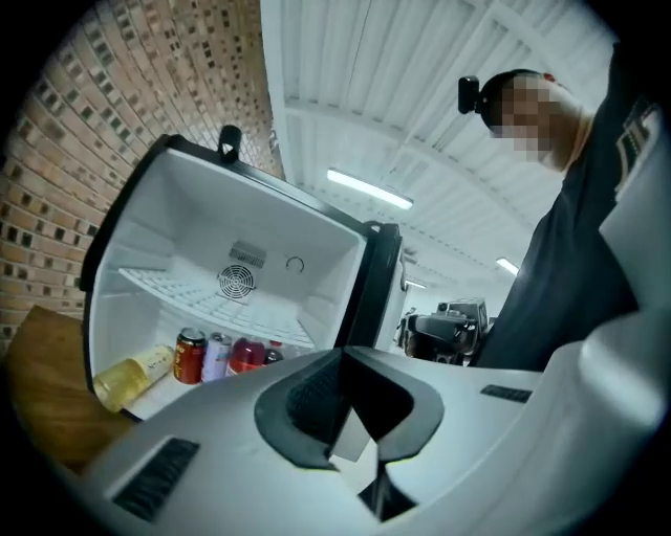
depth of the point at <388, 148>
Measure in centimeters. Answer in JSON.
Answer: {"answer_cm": 157.7}
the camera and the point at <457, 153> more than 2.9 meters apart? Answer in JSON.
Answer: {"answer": false}
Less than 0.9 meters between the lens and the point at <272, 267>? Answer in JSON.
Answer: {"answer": true}
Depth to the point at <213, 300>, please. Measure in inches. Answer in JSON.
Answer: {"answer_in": 12.2}
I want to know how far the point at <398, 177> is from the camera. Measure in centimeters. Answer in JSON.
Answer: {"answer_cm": 192.9}
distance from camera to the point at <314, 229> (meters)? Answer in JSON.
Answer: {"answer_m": 0.294}
